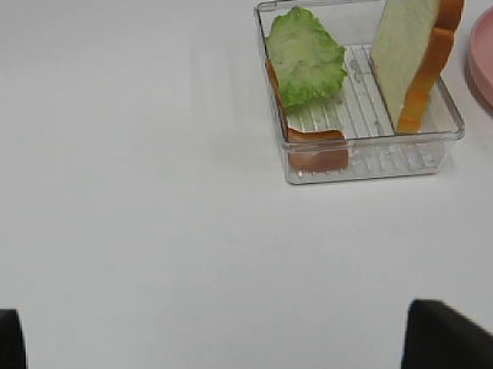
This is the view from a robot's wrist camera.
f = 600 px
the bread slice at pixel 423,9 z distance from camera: 45.0 cm
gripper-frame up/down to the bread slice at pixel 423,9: 3.6 cm up
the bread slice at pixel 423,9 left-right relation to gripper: right
